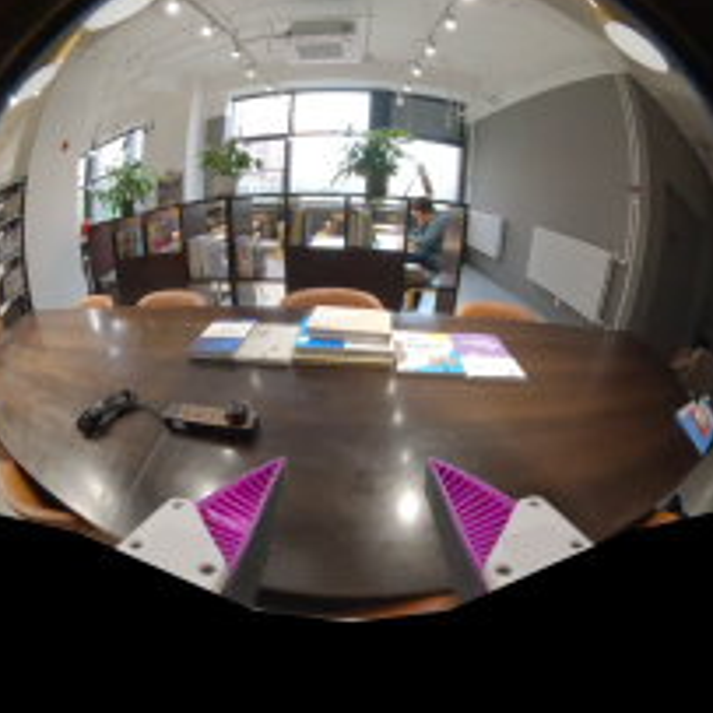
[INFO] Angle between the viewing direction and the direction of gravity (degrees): 60
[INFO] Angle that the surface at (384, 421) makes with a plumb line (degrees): 90
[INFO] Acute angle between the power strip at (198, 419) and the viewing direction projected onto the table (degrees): 88
